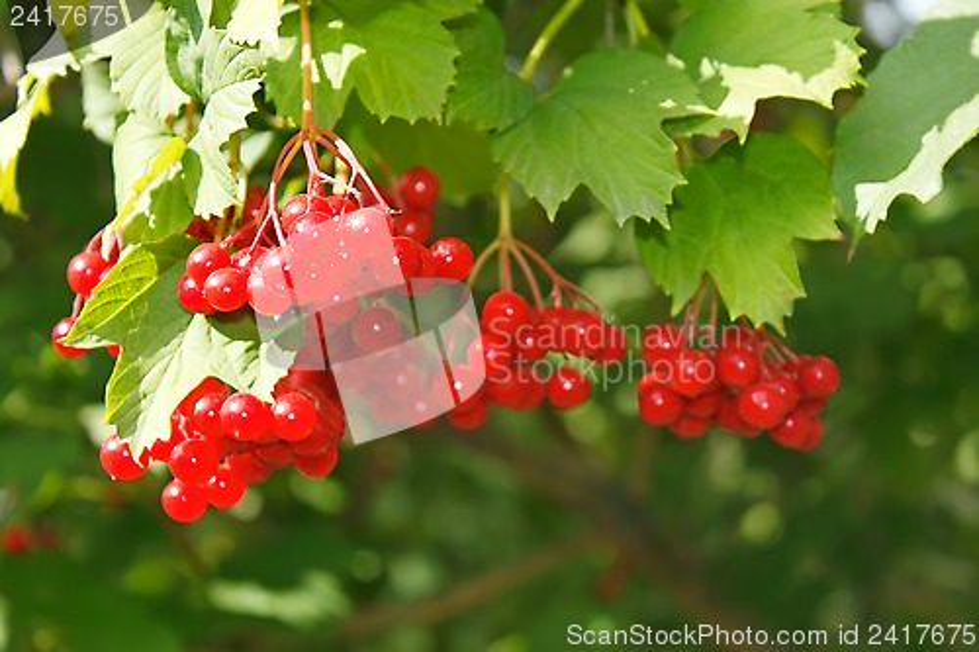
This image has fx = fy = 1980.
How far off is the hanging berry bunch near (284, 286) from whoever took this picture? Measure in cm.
35.3 centimetres
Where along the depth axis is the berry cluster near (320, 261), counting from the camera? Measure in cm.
35.5 centimetres
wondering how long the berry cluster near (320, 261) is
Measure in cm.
5.2 centimetres
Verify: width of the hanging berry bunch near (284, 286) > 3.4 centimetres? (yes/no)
Yes
